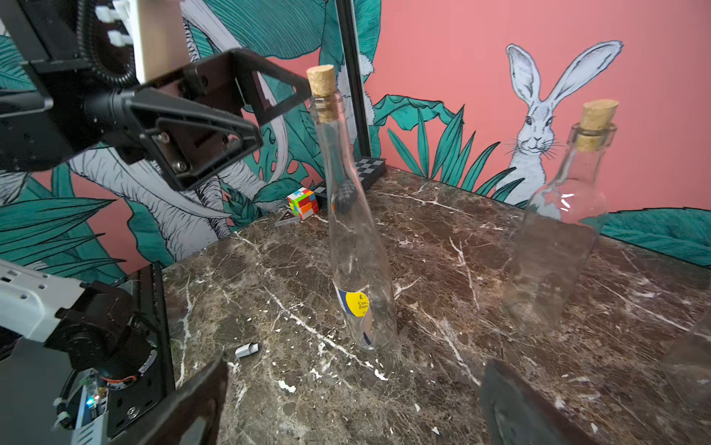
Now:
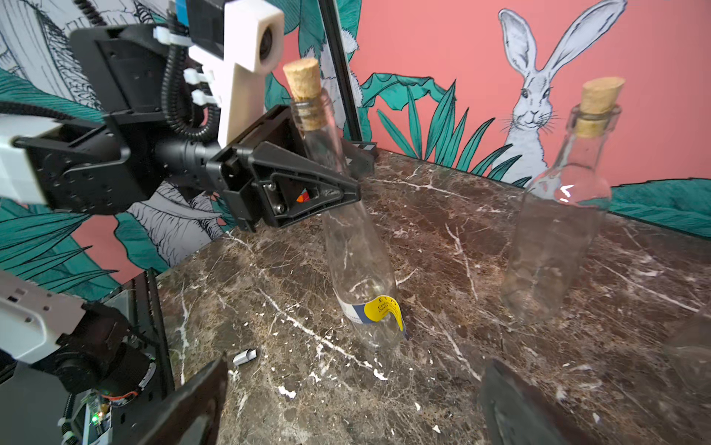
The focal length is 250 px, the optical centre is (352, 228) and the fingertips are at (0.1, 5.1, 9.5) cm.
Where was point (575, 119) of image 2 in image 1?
[575, 135]
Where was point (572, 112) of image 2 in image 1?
[573, 128]
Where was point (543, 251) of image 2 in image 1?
[543, 267]
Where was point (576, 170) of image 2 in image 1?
[575, 183]
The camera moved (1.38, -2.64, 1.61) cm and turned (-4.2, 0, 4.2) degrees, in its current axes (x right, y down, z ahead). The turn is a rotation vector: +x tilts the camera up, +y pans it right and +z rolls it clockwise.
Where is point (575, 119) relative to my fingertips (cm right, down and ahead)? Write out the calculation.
Match in image 1: (575, 135)
Lens distortion: small
Corrected for the turn = (575, 135) rotated by (4.2, 0, -4.2) degrees = (574, 97)
Parallax in y = 97 − 119 = -22 px
Pixels from centre = 97 − 228 = -131 px
Depth = (focal length × move down − pixels from centre × move ahead) ÷ parallax = (250 × (-2.64) − (-131) × 1.61) ÷ (-22) = (-660 − (-210.91)) ÷ (-22) = -449.09 ÷ (-22) = 20.4 cm
Right of the camera ≈ 18.3 cm
Down from the camera ≈ -8.3 cm
From the fingertips = (right, down, depth) − fingertips = (18.3, -8.3, 20.4) − (0.1, 5.1, 9.5) = (18.2, -13.4, 10.9) cm
Between the fingers? no
